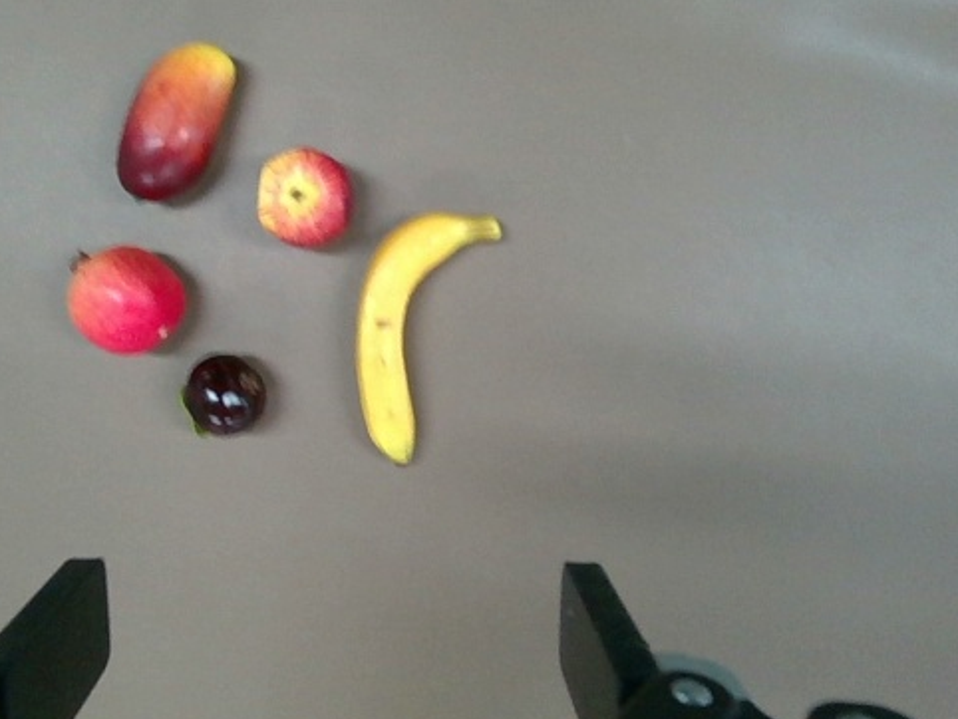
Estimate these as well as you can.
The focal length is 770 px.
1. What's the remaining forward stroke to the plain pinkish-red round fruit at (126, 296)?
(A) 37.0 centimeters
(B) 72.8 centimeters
(A)
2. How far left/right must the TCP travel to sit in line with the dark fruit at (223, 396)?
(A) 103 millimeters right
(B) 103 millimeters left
(B)
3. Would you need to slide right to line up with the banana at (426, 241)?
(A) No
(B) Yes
(B)
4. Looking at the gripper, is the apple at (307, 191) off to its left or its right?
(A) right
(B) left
(B)
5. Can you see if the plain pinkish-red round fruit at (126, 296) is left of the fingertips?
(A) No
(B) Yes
(B)
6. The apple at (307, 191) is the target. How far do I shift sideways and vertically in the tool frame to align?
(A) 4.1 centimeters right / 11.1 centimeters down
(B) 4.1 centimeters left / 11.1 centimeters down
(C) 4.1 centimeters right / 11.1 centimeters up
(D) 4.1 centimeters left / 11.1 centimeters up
(D)
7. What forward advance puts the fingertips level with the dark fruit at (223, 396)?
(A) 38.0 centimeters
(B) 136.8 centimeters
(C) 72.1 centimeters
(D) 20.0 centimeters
(A)
